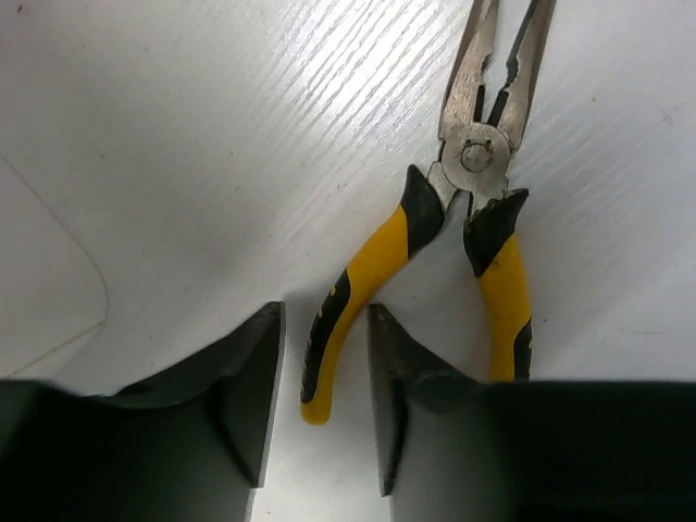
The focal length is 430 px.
How far away from the viewer does point (400, 57) sit?
Approx. 127 mm.

distance from camera to point (206, 417)?
Approx. 71 mm.

Between point (230, 256) and point (435, 200), what's closest to the camera?
Point (435, 200).

